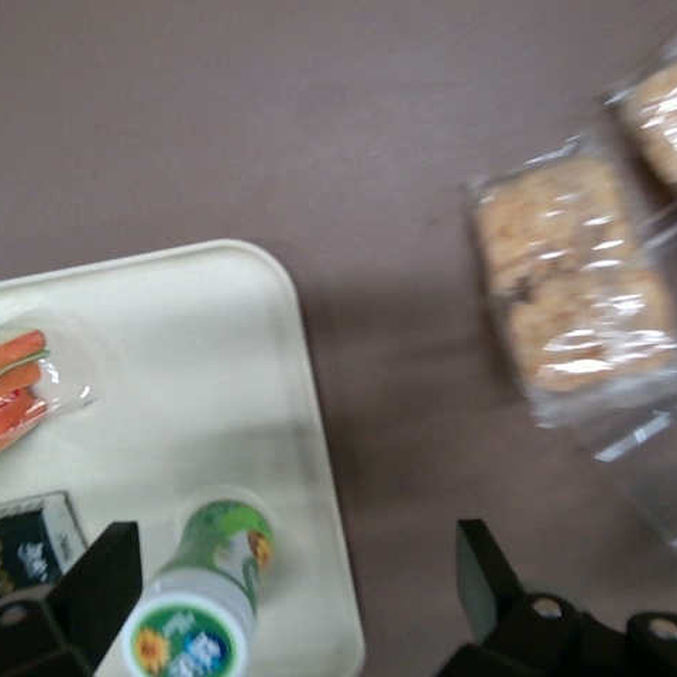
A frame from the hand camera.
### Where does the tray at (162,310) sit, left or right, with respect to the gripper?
It's left for the tray at (162,310).

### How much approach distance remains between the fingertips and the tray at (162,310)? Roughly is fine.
5 in from the fingertips.

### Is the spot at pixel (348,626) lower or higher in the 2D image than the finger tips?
In the 2D image, the spot at pixel (348,626) appears lower than the finger tips.

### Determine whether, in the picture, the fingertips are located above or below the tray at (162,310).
The fingertips appear below the tray at (162,310) in the picture.

